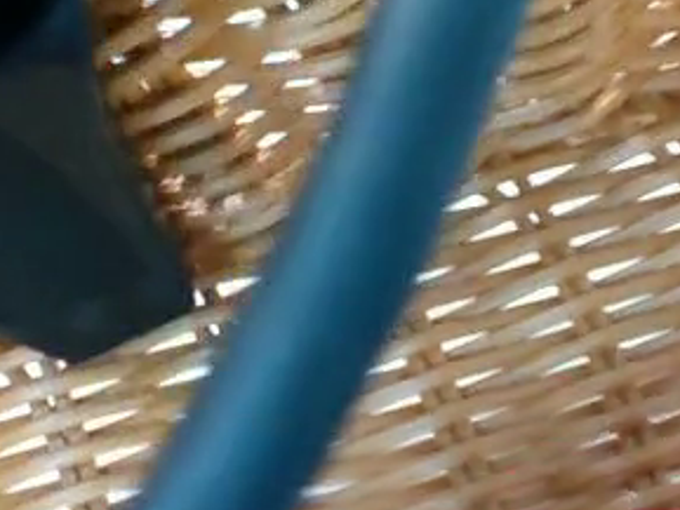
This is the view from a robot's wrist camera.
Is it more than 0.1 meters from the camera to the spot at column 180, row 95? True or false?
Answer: true
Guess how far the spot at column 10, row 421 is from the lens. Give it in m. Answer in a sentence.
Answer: Measured from the camera, the spot at column 10, row 421 is 0.223 meters away.
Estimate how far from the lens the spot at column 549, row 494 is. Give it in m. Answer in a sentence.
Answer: The image puts the spot at column 549, row 494 at a depth of 0.213 meters.
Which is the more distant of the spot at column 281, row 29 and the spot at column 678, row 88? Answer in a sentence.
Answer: Looking at the spot at column 281, row 29 and the spot at column 678, row 88, the one further back is the spot at column 678, row 88.
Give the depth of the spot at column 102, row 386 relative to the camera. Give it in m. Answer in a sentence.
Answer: The distance from the camera to the spot at column 102, row 386 is 0.223 meters.
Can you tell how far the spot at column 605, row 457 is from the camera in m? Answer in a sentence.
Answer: Judging by eye, the spot at column 605, row 457 is 0.214 meters from the camera.
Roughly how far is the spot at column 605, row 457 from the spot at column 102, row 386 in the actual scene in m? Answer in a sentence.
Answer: The direct distance between the spot at column 605, row 457 and the spot at column 102, row 386 works out to 0.078 meters.
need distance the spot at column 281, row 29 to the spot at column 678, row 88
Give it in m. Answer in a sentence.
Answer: The 3D distance between the spot at column 281, row 29 and the spot at column 678, row 88 comes to 0.071 meters.
